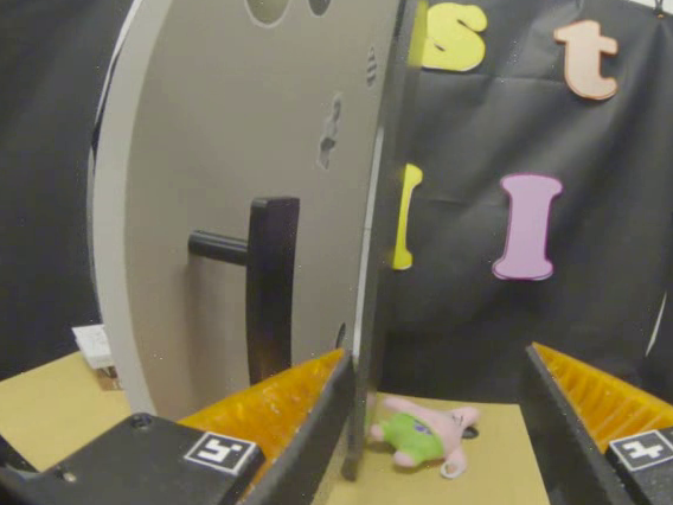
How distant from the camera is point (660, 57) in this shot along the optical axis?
1.963ft

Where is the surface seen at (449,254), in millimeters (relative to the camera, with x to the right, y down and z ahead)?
(282, 8, 932)

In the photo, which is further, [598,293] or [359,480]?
[598,293]

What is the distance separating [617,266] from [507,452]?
596 millimetres

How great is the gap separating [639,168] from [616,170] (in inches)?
2.55

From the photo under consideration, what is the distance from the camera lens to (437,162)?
899 millimetres

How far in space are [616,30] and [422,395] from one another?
1.323 meters

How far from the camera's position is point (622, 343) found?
0.785m

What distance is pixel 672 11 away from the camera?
0.550m

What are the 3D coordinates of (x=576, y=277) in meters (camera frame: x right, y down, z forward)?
(0.593, 0.093, 0.825)

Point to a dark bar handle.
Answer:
(267,281)

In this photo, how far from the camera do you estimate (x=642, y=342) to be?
75.6 cm

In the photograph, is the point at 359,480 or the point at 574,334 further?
the point at 574,334

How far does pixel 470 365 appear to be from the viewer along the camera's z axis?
967 mm

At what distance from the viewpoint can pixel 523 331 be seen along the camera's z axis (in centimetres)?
90.1

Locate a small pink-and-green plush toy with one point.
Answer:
(424,438)

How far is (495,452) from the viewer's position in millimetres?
681

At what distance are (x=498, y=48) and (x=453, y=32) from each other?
13.1 centimetres

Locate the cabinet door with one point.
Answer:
(237, 162)
